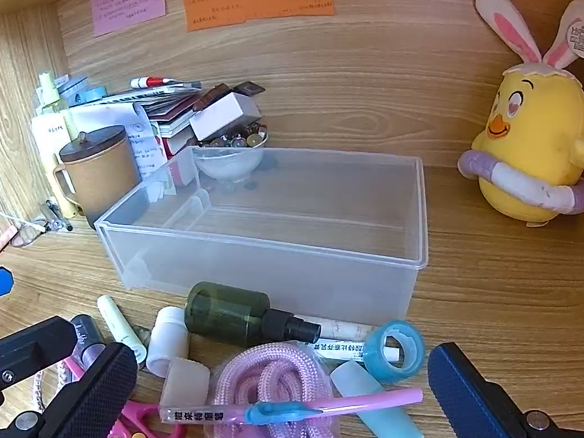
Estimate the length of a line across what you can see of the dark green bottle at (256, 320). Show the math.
Real size: about 9.5 cm
Edge pixels: (186, 306), (320, 333)
Apparent size = sqrt((320 - 186)^2 + (333 - 306)^2) = 137 px
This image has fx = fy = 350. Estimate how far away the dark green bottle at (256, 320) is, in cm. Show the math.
Depth = focal length * real size / apparent size = 350 * 9.5 / 137 = 24.3 cm
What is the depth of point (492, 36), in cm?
30.6
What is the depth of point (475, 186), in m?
0.392
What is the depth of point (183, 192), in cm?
37.5
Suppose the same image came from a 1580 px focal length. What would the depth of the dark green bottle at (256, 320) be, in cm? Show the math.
Depth = focal length * real size / apparent size = 1580 * 9.5 / 137 = 109.6 cm
